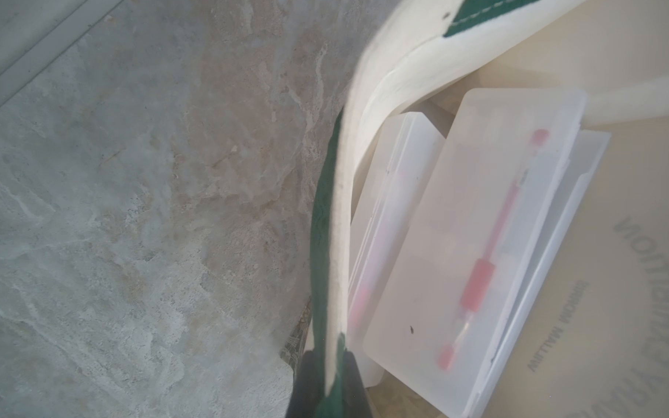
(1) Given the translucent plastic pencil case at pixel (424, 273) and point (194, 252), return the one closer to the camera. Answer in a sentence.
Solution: Between the translucent plastic pencil case at pixel (424, 273) and point (194, 252), the one closer to the camera is the translucent plastic pencil case at pixel (424, 273).
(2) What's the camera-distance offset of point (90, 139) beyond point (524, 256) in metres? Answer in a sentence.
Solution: Measured from the camera, point (90, 139) sits behind point (524, 256) by 0.102 m.
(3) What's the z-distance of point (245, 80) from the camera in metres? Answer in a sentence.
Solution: The camera sees point (245, 80) at a depth of 0.265 m.
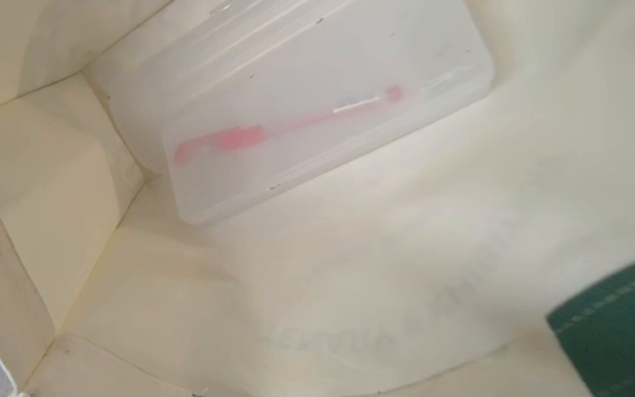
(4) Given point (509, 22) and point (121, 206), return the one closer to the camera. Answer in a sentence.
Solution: Between point (509, 22) and point (121, 206), the one closer to the camera is point (509, 22).
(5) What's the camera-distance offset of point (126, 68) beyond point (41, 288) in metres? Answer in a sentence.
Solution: Measured from the camera, point (126, 68) sits behind point (41, 288) by 0.124 m.
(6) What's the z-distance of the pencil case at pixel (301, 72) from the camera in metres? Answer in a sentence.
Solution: The camera sees the pencil case at pixel (301, 72) at a depth of 0.286 m.
